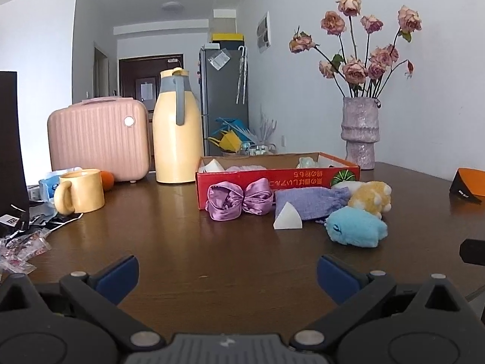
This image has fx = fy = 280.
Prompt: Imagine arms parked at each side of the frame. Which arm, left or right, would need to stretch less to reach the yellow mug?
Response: left

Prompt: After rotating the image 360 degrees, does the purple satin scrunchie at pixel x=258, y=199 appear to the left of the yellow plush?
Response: yes

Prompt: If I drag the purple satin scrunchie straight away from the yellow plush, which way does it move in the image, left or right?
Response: left

